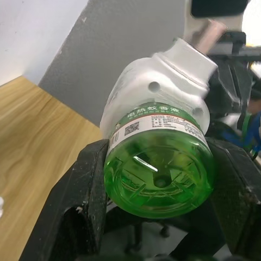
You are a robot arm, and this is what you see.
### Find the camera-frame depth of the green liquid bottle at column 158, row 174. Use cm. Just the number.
8.1

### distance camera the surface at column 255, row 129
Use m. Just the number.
0.282

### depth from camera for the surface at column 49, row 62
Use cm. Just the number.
67.7

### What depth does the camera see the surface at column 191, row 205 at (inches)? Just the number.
3.4

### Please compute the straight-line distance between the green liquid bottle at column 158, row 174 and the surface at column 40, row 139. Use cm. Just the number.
38.5

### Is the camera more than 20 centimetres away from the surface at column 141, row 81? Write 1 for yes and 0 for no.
0

